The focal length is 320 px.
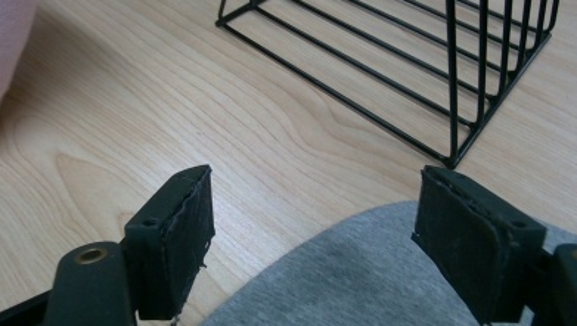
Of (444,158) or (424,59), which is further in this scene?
(424,59)

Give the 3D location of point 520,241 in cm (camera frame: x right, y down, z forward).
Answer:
(4.5, 1.5, 6.2)

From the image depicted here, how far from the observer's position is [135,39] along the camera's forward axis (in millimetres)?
231

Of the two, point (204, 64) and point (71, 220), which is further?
point (204, 64)

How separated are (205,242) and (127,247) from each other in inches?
1.19

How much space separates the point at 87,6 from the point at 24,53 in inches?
2.50

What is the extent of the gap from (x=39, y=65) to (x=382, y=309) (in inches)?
10.07

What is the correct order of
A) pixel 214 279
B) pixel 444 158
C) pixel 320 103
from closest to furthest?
pixel 214 279, pixel 444 158, pixel 320 103

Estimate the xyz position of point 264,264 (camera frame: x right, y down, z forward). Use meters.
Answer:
(-0.011, 0.046, 0.144)

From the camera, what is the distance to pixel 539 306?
0.201 ft

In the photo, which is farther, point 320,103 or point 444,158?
point 320,103

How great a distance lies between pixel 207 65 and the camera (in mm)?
216

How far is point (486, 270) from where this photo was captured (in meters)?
0.067

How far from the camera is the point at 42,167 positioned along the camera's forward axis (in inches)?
6.68

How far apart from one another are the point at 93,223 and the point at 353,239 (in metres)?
0.123

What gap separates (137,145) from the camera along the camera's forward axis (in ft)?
0.587

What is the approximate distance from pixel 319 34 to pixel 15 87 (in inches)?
8.08

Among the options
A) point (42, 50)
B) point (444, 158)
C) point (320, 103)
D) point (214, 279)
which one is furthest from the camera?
point (42, 50)

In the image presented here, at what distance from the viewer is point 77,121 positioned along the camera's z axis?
18.7cm

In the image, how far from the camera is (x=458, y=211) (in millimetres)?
76

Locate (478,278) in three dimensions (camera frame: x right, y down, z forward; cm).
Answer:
(4.1, 2.5, 6.9)

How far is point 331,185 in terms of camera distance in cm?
16.8
